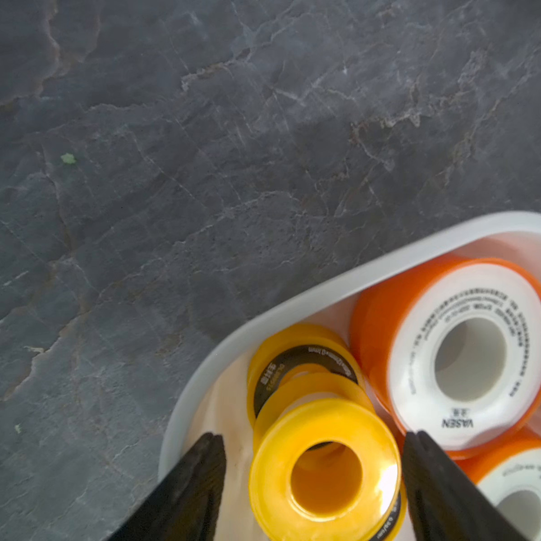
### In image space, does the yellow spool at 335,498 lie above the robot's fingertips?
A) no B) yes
A

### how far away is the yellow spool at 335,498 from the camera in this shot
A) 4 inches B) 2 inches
A

